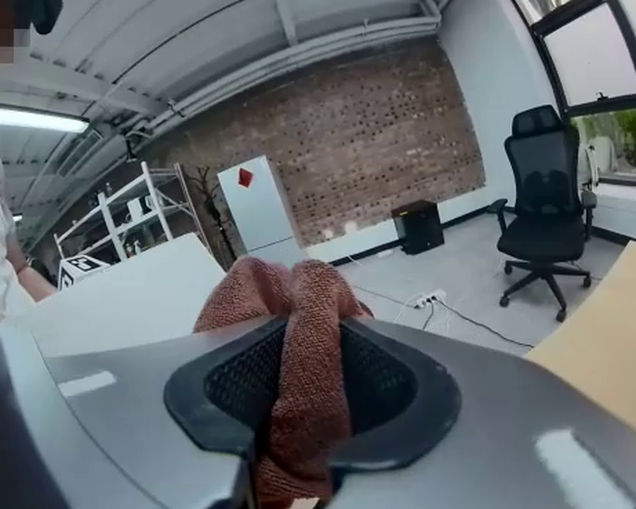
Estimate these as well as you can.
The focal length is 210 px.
Prompt: Along the viewing direction, how far away is pixel 410,153?
[A] 0.61 m
[B] 2.20 m
[C] 0.32 m
[D] 1.16 m
Response: B

Prompt: How far does the camera sit from pixel 486,344?
[A] 0.99 m
[B] 1.51 m
[C] 0.42 m
[D] 0.65 m
Response: A

Prompt: Work out how far pixel 415,134 is from the camera's viewpoint.
[A] 4.05 m
[B] 2.11 m
[C] 1.10 m
[D] 0.57 m
Response: B

Prompt: Depth check: which is nearer the camera, pixel 454,266 or pixel 484,226?
[A] pixel 484,226
[B] pixel 454,266
Response: B

Prompt: how far away is pixel 424,102 from the camera in this shot
[A] 0.56 m
[B] 0.30 m
[C] 1.04 m
[D] 1.95 m
Response: D

Prompt: What is the distance between the camera and pixel 435,93?
[A] 0.89 m
[B] 1.89 m
Response: B

